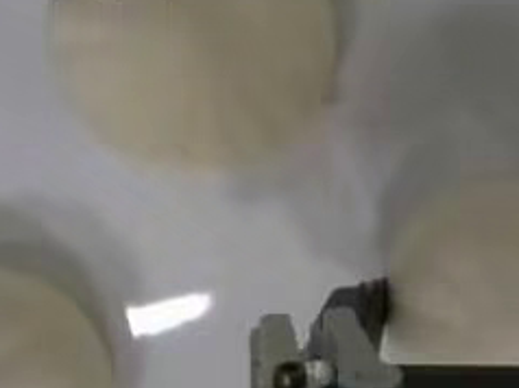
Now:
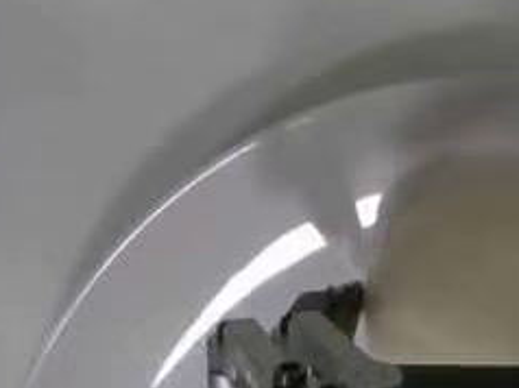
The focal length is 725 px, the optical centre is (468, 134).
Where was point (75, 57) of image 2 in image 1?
out of view
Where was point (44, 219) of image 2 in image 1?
out of view
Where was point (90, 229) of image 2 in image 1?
out of view
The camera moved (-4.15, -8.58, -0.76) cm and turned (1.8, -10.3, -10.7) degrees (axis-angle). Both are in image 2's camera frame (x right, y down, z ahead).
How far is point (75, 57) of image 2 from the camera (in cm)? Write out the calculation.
Same point in image 1: out of view, so can't triangulate
Depth by eye ~ 25.2 cm
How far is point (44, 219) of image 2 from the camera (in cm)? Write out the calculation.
Same point in image 1: out of view, so can't triangulate
Depth by eye ~ 25.0 cm
